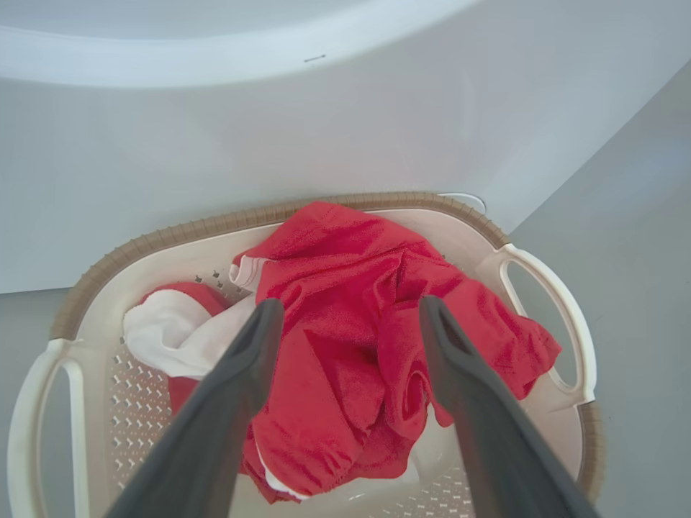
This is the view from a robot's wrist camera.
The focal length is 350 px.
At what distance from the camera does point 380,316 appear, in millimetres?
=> 234
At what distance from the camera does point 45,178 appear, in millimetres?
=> 185
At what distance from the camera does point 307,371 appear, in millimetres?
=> 198
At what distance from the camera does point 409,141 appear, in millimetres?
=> 216
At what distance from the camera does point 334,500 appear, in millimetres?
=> 272
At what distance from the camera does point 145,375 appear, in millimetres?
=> 236
